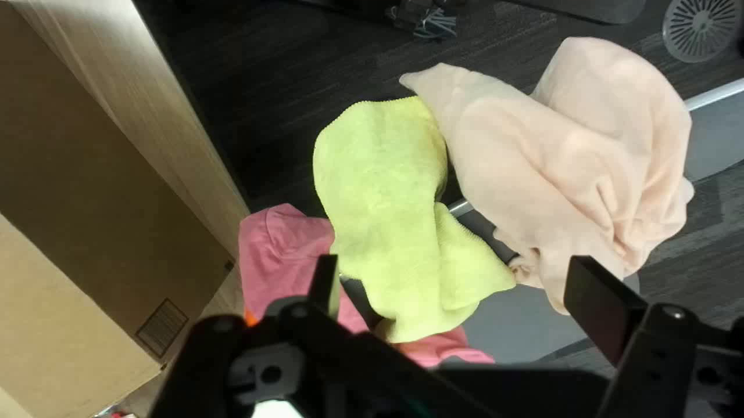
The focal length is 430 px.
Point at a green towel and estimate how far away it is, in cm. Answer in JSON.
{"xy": [427, 267], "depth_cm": 28.7}
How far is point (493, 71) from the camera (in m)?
1.312
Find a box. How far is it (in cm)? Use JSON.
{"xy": [117, 265], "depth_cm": 46.6}
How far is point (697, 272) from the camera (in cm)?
156.5
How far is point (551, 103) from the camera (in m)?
0.283
